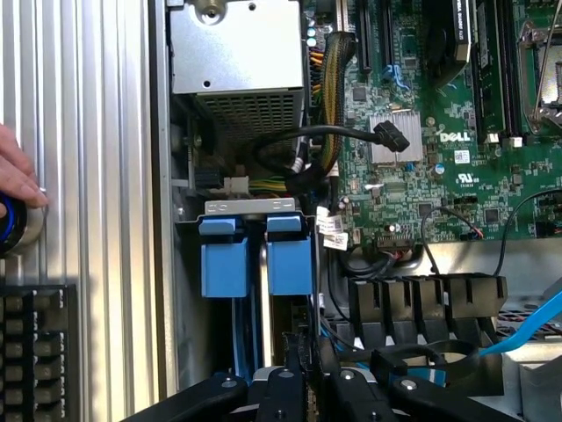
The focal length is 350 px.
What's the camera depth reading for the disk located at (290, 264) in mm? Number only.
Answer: 169
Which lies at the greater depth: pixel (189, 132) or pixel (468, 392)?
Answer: pixel (468, 392)
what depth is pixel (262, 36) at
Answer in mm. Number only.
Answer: 165
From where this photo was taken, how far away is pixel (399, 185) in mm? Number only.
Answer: 307
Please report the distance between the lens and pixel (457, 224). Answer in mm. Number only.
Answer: 304
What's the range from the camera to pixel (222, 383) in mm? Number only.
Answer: 102
